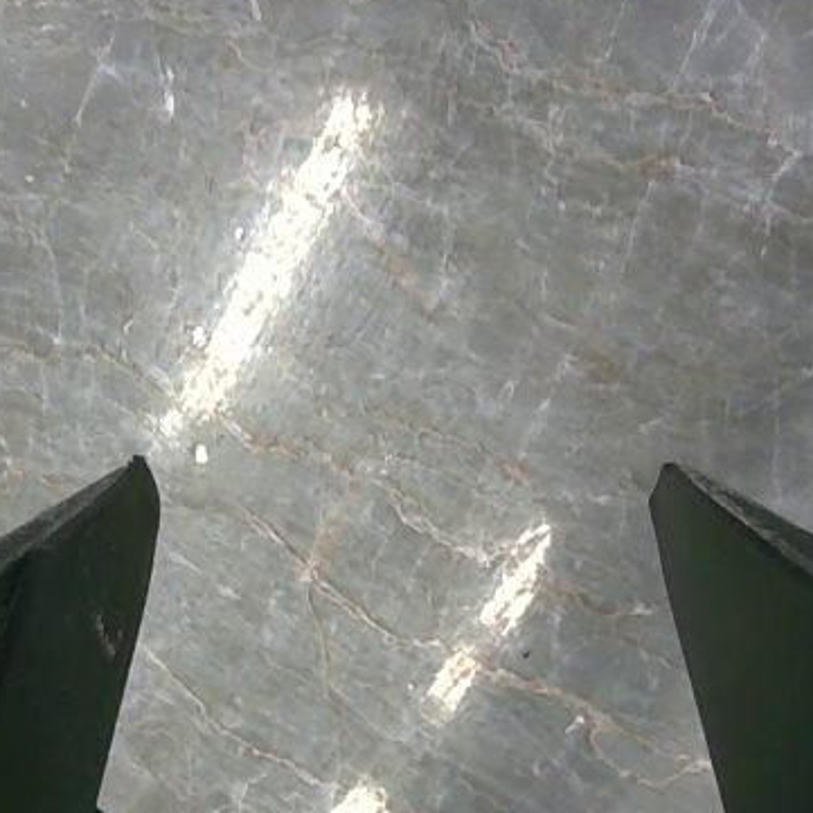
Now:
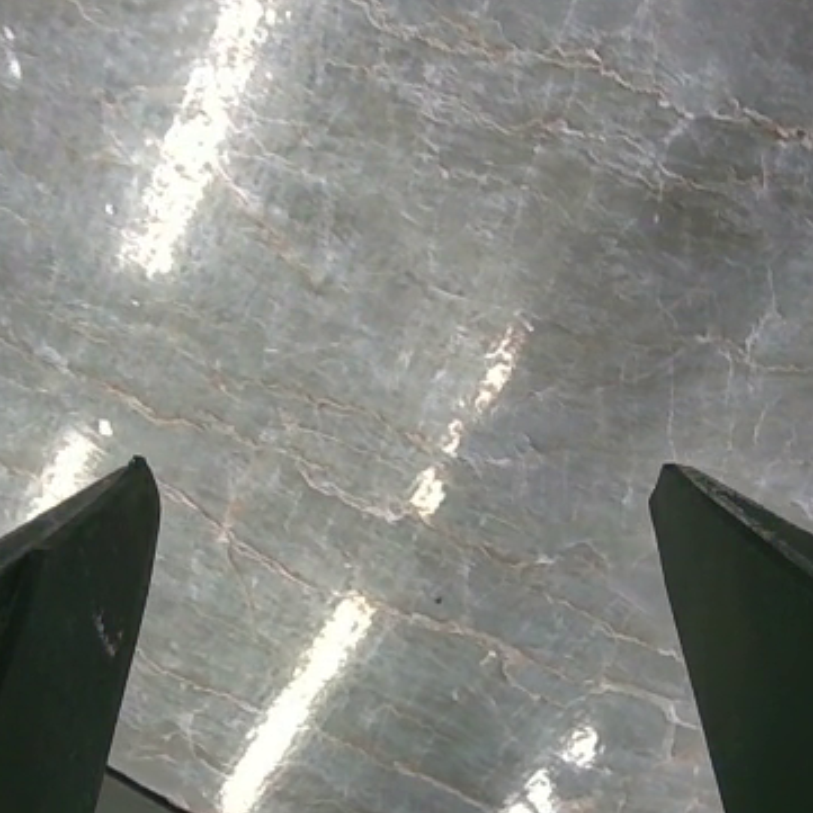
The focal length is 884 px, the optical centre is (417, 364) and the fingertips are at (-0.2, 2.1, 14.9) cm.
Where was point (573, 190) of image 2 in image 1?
[683, 222]
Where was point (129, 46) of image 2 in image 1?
[278, 85]
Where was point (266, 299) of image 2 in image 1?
[378, 324]
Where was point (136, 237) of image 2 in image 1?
[259, 261]
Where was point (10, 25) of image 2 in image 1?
[172, 66]
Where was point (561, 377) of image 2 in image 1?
[666, 409]
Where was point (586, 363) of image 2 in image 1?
[691, 395]
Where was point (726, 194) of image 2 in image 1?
out of view
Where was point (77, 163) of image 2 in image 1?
[214, 190]
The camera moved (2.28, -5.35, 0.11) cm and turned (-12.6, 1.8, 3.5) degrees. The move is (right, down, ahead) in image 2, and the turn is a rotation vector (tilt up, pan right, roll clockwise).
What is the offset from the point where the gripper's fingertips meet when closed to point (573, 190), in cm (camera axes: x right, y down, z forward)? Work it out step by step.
Same point in image 1: (683, 222)
Lens distortion: small
Without the rotation = (683, 222) rotated by (12.6, -1.8, -3.5) degrees = (653, -2)
Parallax in y = -2 - 190 = -192 px
Pixels from centre = -2 - 364 = -366 px
Depth = (focal length * move down - pixels from centre * move ahead) / parallax = (884 * (-5.35) - (-366) * 0.11) / (-192) = (-4729.4 - (-40.26)) / (-192) = -4689.14 / (-192) = 24.4 cm
Right of the camera = (x - centre x) * depth / focal length = (573 - 417) * 24.4 / 884 = 4.3 cm
Down from the camera = (y - centre y) * depth / focal length = (190 - 364) * 24.4 / 884 = -4.8 cm
Offset = (right, down, depth) - fingertips = (4.3, -4.8, 24.4) - (-0.2, 2.1, 14.9) = (4.5, -6.9, 9.5) cm
Is that point where the fingertips would close? no
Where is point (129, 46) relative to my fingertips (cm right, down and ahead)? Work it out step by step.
Same point in image 1: (278, 85)
Lens distortion: small
Without the rotation = (278, 85) rotated by (12.6, -1.8, -3.5) degrees = (209, -140)
Parallax in y = -140 - 46 = -186 px
Pixels from centre = -140 - 364 = -504 px
Depth = (focal length * move down - pixels from centre * move ahead) / parallax = (884 * (-5.35) - (-504) * 0.11) / (-186) = (-4729.4 - (-55.44)) / (-186) = -4673.96 / (-186) = 25.1 cm
Right of the camera = (x - centre x) * depth / focal length = (129 - 417) * 25.1 / 884 = -8.2 cm
Down from the camera = (y - centre y) * depth / focal length = (46 - 364) * 25.1 / 884 = -9.0 cm
Offset = (right, down, depth) - fingertips = (-8.2, -9.0, 25.1) - (-0.2, 2.1, 14.9) = (-8.0, -11.1, 10.2) cm
Is that point where the fingertips would close? no
